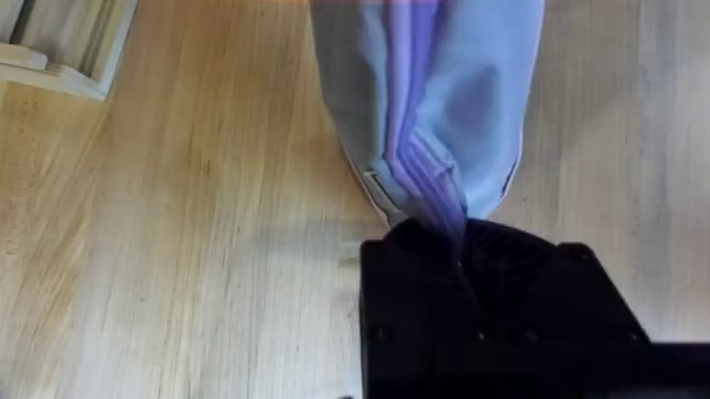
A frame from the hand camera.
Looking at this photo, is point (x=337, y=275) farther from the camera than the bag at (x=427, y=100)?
Yep
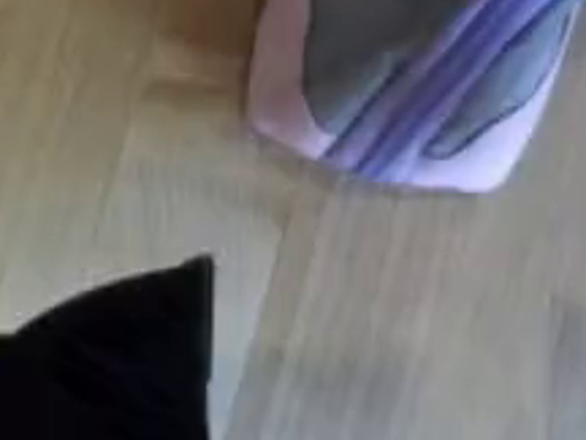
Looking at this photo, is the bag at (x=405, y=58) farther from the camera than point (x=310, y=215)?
Nope
